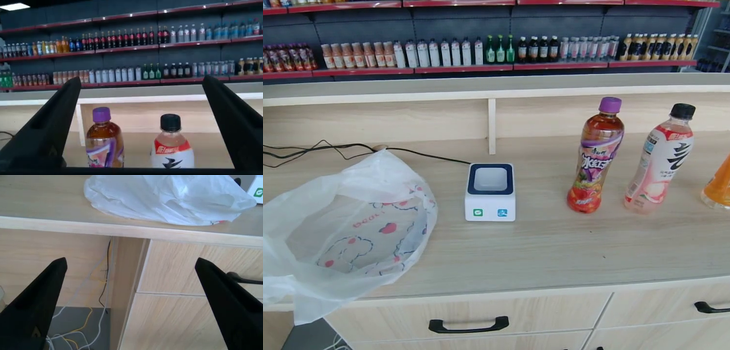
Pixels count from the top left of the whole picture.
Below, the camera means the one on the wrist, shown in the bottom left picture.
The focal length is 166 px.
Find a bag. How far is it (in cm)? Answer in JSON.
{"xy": [166, 198], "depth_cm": 21.2}
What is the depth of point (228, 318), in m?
0.091
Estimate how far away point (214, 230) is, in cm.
24.8
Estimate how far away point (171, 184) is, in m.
0.206
